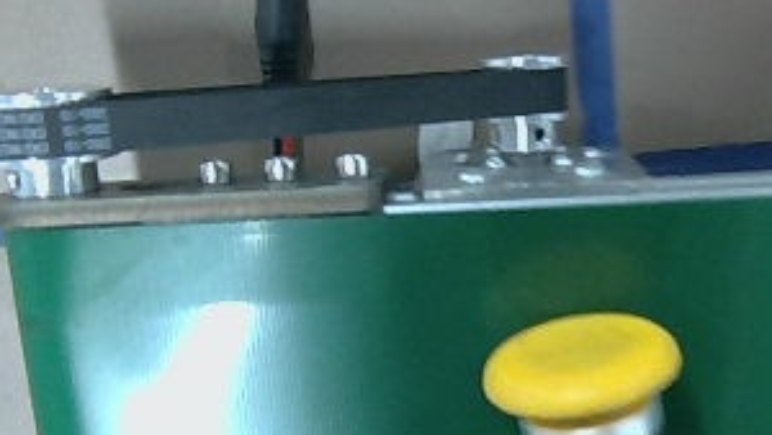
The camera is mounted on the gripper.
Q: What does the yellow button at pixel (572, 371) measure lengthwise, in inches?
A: 1.6 inches.
